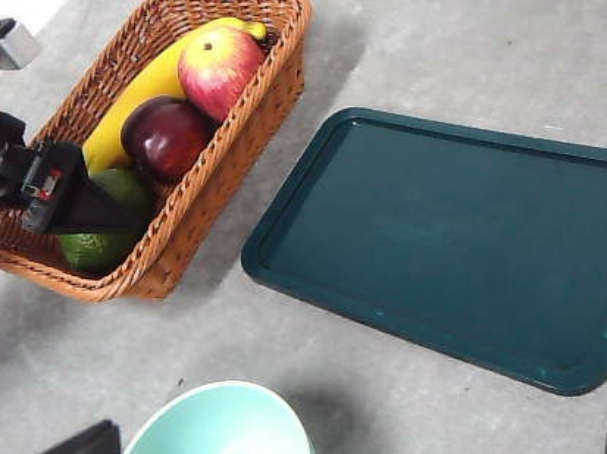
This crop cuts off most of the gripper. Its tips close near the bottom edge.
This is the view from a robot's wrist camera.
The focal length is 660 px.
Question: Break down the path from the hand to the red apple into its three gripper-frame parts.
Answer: left by 10.6 cm, up by 3.9 cm and forward by 41.8 cm

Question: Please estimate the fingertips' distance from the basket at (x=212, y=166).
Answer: 36.9 cm

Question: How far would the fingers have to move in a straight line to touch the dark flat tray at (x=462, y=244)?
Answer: 31.5 cm

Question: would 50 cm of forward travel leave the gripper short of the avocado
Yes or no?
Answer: no

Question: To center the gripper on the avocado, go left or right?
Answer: left

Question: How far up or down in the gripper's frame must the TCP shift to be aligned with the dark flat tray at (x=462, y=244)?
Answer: down by 6.1 cm

